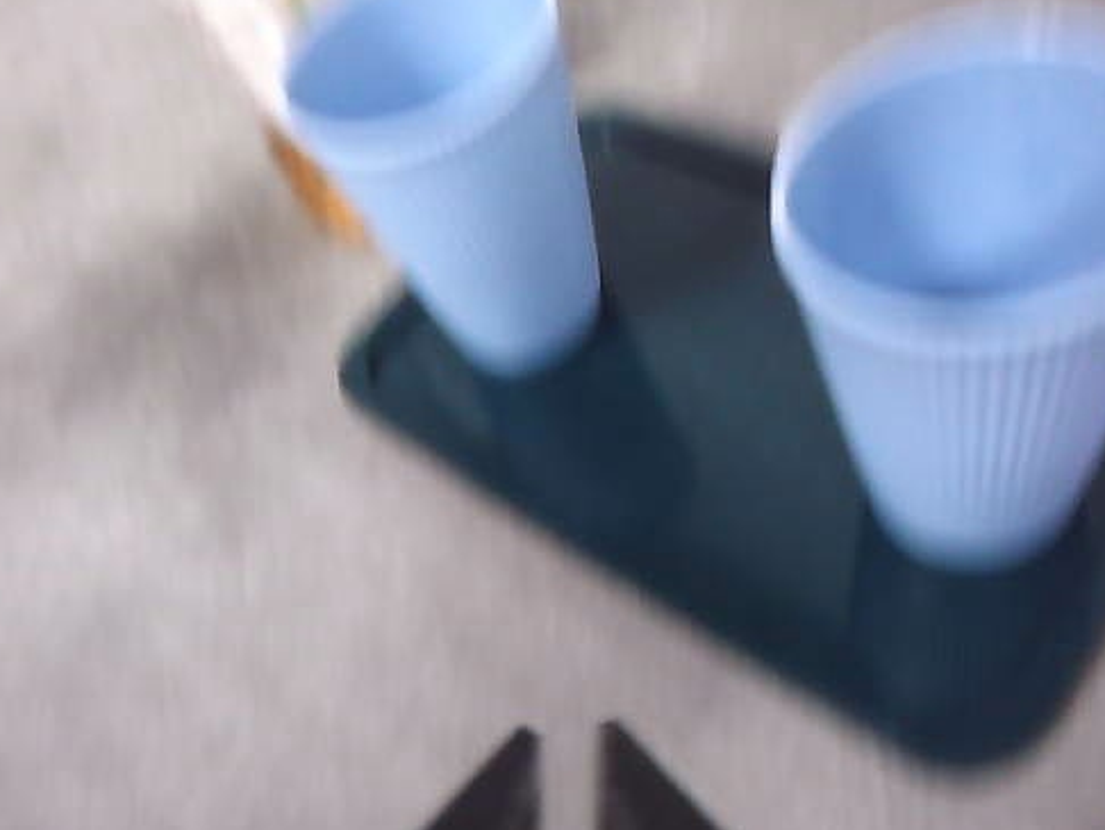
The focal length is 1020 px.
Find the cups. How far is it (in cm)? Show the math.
Location: (446, 167)
Edges: (339, 188), (581, 147)
Size in the image = sqrt((581 - 339)**2 + (188 - 147)**2) = 245 px
Physical size ~ 7.2 cm
Depth = focal length * physical size / size in the image = 1020 * 7.2 / 245 = 30.0 cm
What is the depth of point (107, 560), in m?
0.377
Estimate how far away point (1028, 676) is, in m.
0.259
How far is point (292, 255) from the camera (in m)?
0.435
